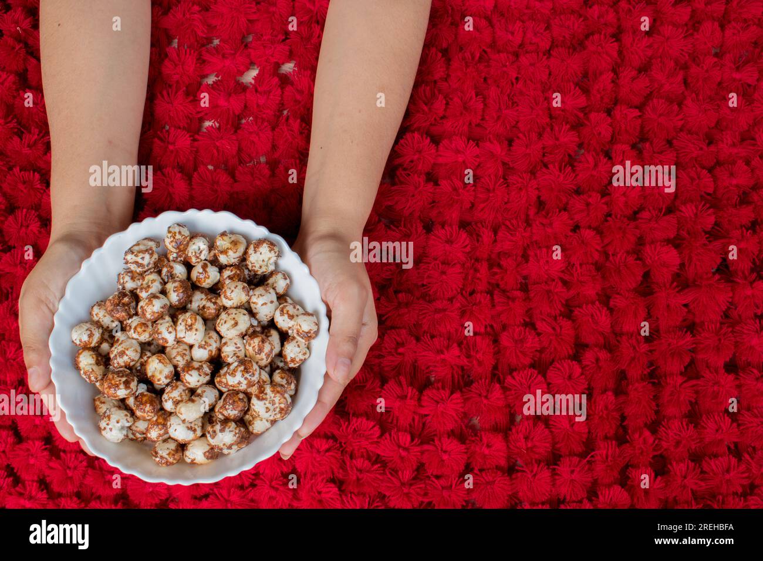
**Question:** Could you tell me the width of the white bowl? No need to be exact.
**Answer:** 7 inches.

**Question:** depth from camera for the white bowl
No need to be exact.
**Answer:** 22 inches.

